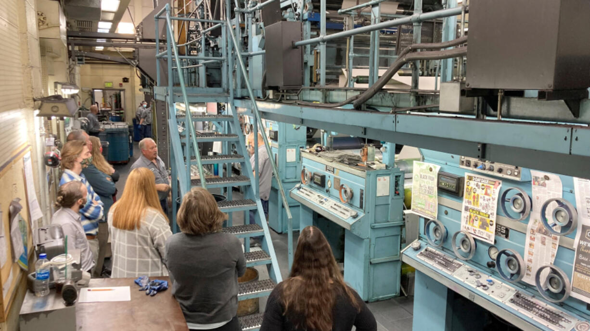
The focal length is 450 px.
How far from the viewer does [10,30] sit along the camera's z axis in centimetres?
313

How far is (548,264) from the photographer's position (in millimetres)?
3383

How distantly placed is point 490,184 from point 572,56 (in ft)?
6.73

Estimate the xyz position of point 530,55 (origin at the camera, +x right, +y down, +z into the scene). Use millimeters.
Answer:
(1067, -501, 2041)

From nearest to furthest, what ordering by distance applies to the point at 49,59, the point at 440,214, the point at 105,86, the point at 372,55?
the point at 372,55 < the point at 440,214 < the point at 49,59 < the point at 105,86

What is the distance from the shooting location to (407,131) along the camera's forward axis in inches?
115

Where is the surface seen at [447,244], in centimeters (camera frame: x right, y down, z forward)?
(151, 79, 448)

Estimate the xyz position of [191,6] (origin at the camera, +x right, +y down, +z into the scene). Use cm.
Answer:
(-258, -397, 1126)

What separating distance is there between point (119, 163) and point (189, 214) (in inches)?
518

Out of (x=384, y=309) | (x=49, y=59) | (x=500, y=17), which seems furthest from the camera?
(x=49, y=59)

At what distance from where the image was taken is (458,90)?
2525mm

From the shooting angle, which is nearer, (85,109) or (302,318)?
(302,318)

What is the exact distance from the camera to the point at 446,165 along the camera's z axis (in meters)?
4.38

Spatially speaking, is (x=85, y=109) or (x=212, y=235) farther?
(x=85, y=109)

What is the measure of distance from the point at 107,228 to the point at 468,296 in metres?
4.33

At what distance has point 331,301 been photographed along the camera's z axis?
7.60 feet

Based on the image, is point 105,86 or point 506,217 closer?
point 506,217

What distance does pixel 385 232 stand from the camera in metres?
5.88

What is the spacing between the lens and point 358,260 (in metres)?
5.98

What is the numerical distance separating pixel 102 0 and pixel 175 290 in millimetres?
5436

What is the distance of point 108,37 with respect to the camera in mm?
10242

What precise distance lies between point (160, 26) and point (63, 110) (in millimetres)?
7001

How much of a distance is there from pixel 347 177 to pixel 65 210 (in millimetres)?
3356
